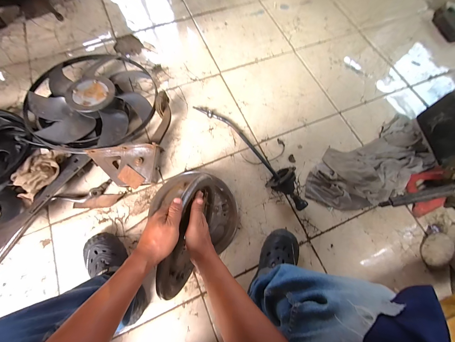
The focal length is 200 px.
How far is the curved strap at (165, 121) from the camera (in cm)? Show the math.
Edges: (164, 90), (157, 144)
Real span: about 20.9 cm
Span in pixels = sqrt((164 - 157)^2 + (144 - 90)^2) = 54 px
Distance = focal length * real span / span in pixels = 200 * 20.9 / 54 = 77.4 cm
